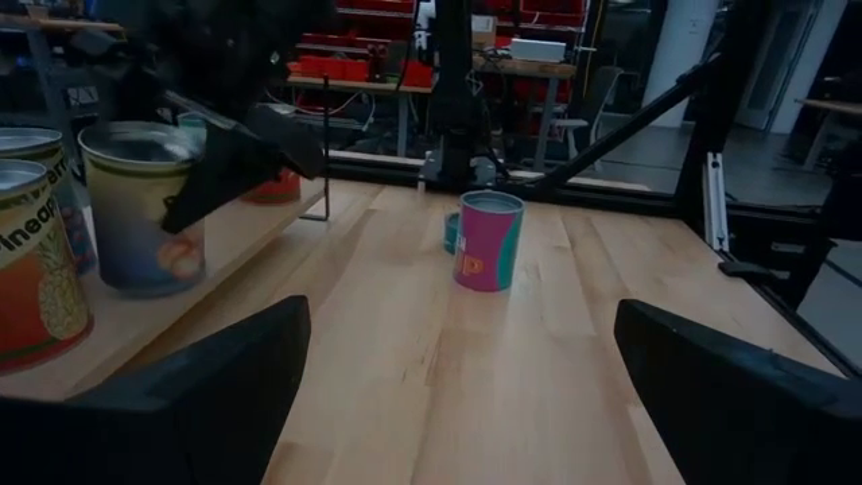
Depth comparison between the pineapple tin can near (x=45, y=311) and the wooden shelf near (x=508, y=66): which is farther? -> wooden shelf
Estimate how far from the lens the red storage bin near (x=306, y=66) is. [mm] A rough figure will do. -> 2957
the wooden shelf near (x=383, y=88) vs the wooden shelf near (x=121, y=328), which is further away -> wooden shelf near (x=383, y=88)
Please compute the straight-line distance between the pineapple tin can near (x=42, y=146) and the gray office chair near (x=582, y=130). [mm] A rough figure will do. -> 2860
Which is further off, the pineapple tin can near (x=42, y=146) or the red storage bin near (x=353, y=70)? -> red storage bin
